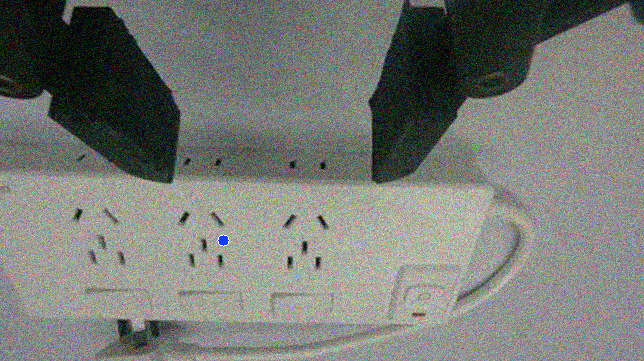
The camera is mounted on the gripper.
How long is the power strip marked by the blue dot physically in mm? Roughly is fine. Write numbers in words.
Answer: Two hundred fifty-one millimetres.
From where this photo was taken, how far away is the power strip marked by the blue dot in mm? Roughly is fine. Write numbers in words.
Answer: One hundred sixty-seven millimetres.
